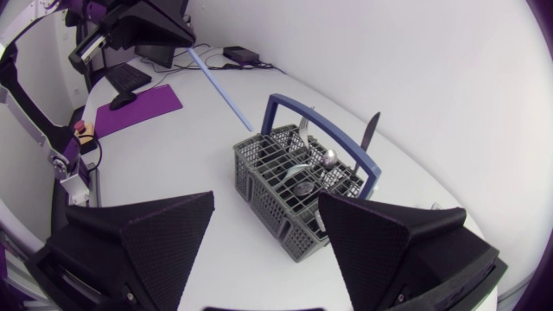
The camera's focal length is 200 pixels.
Compute the depth of pixel (301, 231) in camera coordinates. No need to be exact.
Answer:
Close to 10 in.
pixel (238, 232) vs pixel (326, 39), which is further away
Answer:
Pixel (326, 39) is more distant.
For pixel (219, 233) and pixel (411, 104), whose distance to the camera is larger?
Answer:
That's pixel (411, 104).
Tell me the distance from the camera to pixel (375, 283). No need to be exact.
Answer:
I'd estimate 2 in.
What's the camera's distance to pixel (184, 41)? No need to be exact.
Answer:
Depth: 6 in.
